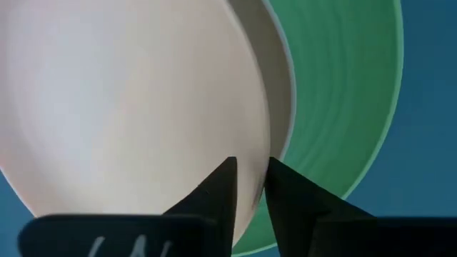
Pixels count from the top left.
Q1. Estimate the straight-line distance from the gripper tips to the cream plate at (128,93). Roughly is fine.
A1. 0.09 m away.

Q2. Which horizontal and vertical shift centers the end effector on the light green plate at (343,93)? Roughly is fine.
A2. The offset is 0.06 m to the right and 0.03 m up.

Q3. Given the gripper's current pointing direction, how far ahead of the fingertips is the light green plate at (343,93)? Roughly is fine.
A3. About 0.04 m.

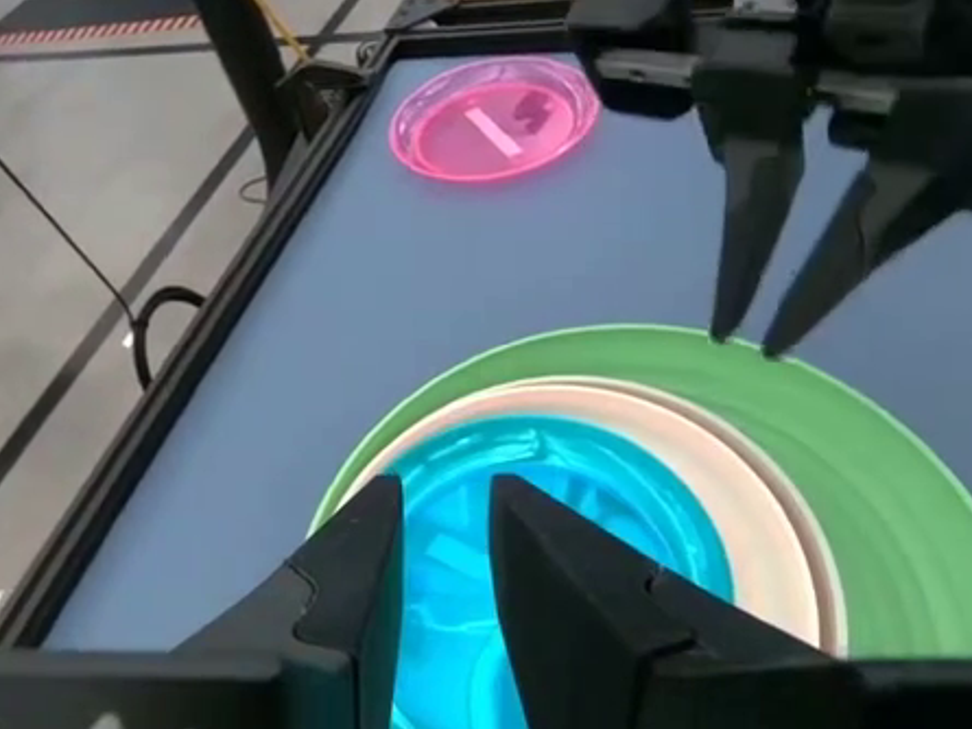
Q4. Estimate the straight-line distance from the gripper tips to the large green plate at (870,468). Roughly is fine.
A4. 0.24 m away.

Q5. Given the gripper's current pointing direction, how far ahead of the fingertips is the cream plate at (772,509)? Roughly is fine.
A5. About 0.14 m.

